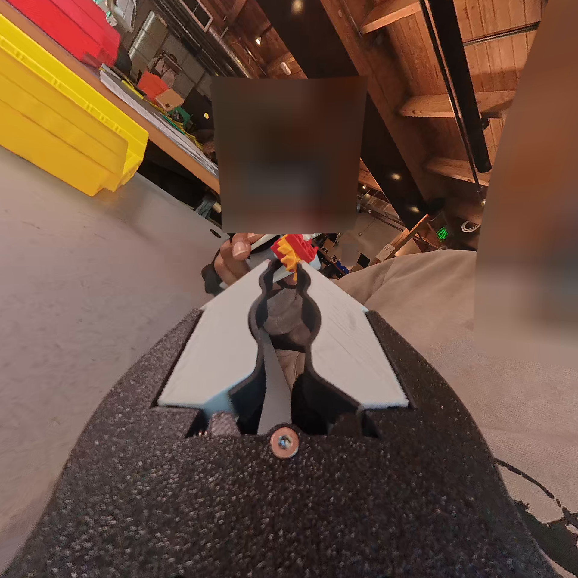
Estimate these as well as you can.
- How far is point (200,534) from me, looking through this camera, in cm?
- 4.0 centimeters
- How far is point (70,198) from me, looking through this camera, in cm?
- 31.7 centimeters
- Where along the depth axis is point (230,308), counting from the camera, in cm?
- 9.6 centimeters
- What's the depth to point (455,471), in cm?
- 5.1 centimeters
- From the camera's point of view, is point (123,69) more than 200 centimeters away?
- no
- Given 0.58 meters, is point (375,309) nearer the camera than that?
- yes
